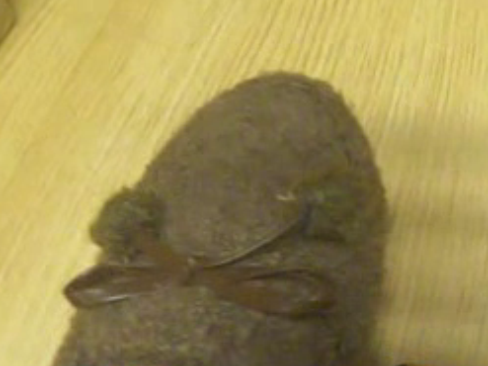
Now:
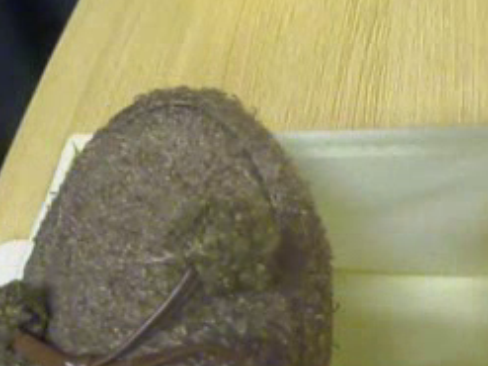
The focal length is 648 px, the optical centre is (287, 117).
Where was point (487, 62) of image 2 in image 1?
out of view
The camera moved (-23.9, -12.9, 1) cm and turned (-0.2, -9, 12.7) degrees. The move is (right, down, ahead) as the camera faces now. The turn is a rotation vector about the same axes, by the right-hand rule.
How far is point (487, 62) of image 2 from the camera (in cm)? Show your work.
Match in image 1: out of view, so can't triangulate
Depth ≈ 42.3 cm
